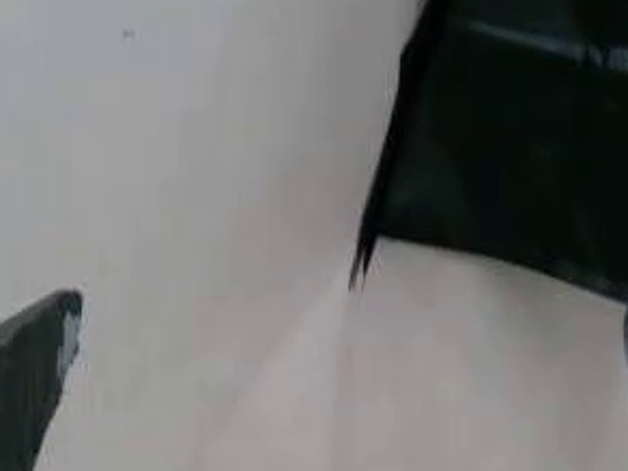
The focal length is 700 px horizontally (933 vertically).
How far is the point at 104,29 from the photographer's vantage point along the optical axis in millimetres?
465

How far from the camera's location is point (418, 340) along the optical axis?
545 millimetres

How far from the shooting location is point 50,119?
1.549ft

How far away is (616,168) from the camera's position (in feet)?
1.578

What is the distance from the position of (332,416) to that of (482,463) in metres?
0.134

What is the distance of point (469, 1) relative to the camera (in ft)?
1.513

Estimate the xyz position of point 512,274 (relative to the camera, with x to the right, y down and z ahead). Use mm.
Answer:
(154, 23, 544)

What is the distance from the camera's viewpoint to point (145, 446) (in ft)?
1.743

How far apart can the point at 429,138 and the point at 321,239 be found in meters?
0.095

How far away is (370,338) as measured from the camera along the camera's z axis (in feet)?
1.767

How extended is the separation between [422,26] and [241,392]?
0.249m

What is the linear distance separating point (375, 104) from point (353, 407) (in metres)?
0.179

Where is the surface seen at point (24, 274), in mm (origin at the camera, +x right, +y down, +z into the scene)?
(-208, 21, 492)

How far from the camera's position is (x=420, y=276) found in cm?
53.4

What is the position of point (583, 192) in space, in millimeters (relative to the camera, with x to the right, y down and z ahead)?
(186, -22, 489)

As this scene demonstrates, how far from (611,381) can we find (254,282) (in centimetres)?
30.3

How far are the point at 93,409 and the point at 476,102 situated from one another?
326 mm

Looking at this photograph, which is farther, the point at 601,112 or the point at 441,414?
the point at 441,414

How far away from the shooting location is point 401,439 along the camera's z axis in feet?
1.839

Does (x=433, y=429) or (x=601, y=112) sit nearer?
(x=601, y=112)
